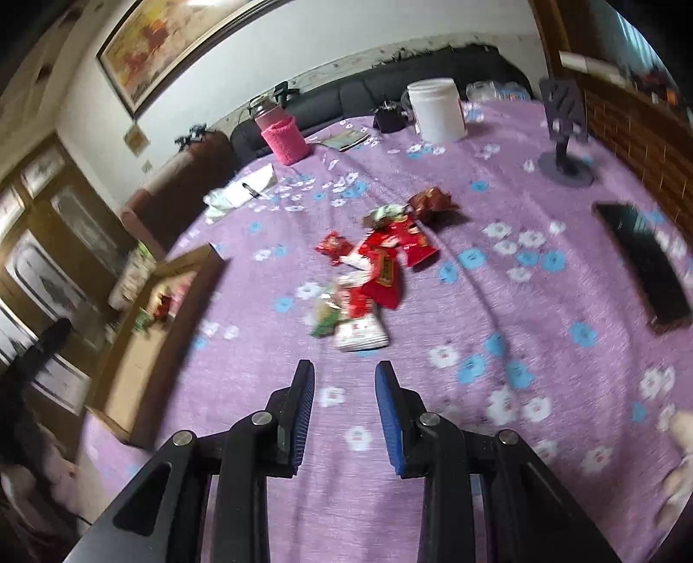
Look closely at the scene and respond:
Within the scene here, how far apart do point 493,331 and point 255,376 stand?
7.94 inches

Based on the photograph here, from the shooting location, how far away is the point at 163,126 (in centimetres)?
150.4

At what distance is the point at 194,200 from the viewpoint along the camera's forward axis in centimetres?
138.4

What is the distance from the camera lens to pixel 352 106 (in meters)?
1.15

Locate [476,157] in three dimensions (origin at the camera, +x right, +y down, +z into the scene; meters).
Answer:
(0.191, -0.201, 0.305)

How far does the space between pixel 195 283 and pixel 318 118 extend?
135.1cm

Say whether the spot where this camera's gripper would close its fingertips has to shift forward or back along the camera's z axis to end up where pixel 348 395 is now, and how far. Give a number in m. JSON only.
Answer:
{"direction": "forward", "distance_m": 0.055}

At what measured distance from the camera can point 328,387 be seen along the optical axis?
19.4 centimetres

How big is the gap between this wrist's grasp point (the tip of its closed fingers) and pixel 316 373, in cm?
8.2

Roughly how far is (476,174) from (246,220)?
381 mm

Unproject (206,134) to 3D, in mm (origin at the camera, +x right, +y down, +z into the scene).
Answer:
(-968, -1179, 1449)

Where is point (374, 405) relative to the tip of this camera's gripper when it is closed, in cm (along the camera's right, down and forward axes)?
(2.1, 3.7, 4.3)

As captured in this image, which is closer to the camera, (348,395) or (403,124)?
(348,395)

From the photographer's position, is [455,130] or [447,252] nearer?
[447,252]

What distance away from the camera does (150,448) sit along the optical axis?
210 millimetres

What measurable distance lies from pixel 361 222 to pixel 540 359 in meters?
0.24

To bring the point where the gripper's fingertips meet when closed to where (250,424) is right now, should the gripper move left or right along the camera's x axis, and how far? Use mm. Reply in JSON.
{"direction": "left", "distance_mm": 30}

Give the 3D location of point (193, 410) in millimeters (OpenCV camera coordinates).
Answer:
(-153, 115, 226)

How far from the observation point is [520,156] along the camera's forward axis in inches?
10.67

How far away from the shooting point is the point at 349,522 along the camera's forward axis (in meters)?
0.12

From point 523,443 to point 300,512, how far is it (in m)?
0.15

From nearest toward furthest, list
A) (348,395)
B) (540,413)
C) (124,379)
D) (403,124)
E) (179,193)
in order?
(540,413) → (348,395) → (124,379) → (403,124) → (179,193)

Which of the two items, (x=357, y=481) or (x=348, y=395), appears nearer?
(x=357, y=481)

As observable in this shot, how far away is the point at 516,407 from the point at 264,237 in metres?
0.37

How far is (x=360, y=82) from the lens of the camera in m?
1.08

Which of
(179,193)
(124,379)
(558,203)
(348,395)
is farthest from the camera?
(179,193)

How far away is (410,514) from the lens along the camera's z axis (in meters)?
0.12
